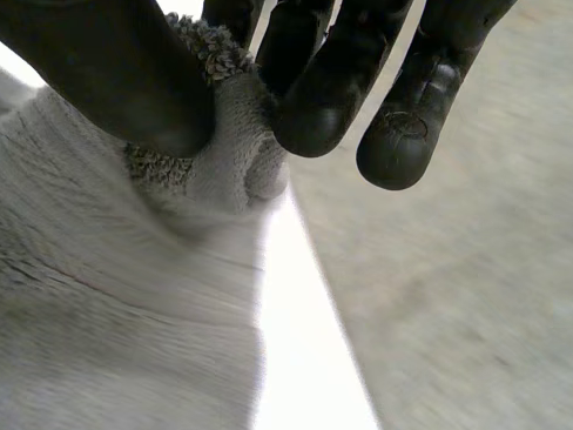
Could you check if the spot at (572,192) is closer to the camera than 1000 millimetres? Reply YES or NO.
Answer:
YES
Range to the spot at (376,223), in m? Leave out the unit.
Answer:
0.662
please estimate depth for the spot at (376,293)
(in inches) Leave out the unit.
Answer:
25.2
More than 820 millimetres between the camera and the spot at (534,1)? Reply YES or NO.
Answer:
NO
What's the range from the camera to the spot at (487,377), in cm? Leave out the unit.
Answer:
56.7
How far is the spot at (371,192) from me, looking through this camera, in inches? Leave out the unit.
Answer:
26.5
